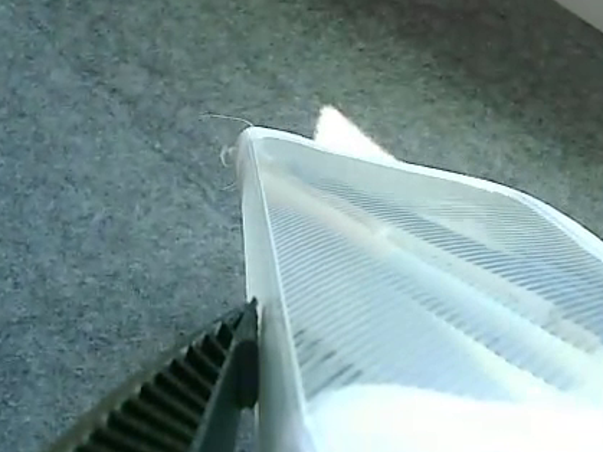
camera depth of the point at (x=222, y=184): 0.355 metres.
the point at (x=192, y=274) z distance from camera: 0.324 metres.
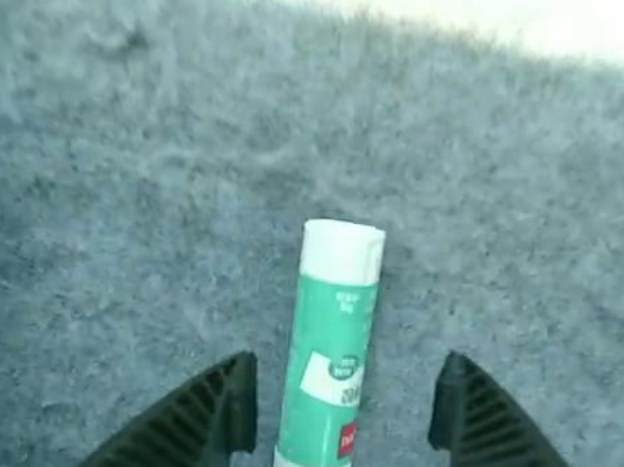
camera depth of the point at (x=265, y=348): 0.172 metres.
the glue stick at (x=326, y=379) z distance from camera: 0.156 metres.
